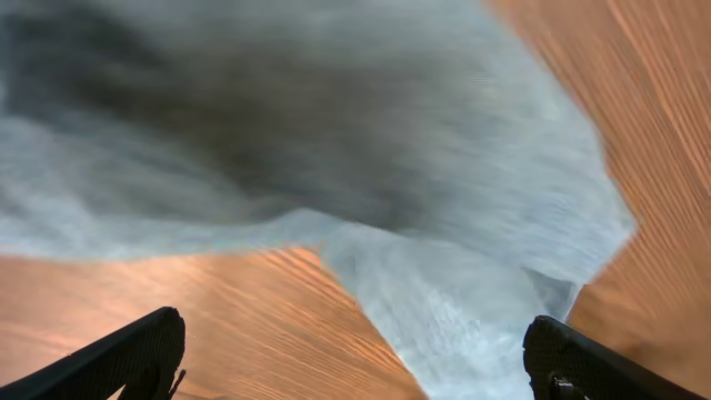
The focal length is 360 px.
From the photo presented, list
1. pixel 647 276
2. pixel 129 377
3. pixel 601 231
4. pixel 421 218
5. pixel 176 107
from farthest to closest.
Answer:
1. pixel 647 276
2. pixel 601 231
3. pixel 421 218
4. pixel 176 107
5. pixel 129 377

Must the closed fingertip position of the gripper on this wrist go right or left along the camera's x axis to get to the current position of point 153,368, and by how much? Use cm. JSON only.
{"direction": "left", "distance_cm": 4.6}

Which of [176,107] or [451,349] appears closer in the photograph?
[176,107]

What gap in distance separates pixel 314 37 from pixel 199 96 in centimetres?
6.5

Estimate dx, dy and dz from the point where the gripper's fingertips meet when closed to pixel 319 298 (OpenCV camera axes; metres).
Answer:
(-0.026, 0.036, 0.162)

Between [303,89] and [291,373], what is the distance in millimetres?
223

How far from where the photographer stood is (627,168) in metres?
0.251

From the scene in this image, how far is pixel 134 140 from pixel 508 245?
0.243 metres

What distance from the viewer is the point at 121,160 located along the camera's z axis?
189mm

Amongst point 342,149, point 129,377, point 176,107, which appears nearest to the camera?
point 129,377

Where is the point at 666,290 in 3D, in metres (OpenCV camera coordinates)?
(0.282, 0.082, 0.326)

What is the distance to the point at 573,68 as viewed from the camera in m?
0.209

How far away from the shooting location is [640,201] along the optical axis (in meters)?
0.268

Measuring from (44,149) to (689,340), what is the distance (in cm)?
56.6

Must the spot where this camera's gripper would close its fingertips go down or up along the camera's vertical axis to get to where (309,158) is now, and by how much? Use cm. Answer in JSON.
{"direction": "up", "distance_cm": 5.8}

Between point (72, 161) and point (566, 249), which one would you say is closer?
point (72, 161)

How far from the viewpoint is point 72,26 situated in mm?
155

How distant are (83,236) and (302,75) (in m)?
0.154

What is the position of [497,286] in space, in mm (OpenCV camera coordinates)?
(108, 65, 276)

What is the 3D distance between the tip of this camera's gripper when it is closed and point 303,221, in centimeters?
13.4

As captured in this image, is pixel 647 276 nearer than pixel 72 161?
No

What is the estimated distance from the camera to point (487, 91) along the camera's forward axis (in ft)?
0.670

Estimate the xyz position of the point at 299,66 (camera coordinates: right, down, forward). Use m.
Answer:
(-0.029, -0.069, 0.183)

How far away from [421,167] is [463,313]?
0.134m

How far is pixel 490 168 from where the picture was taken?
8.85 inches

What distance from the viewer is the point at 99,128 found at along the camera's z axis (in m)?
0.180

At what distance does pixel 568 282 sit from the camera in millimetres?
293
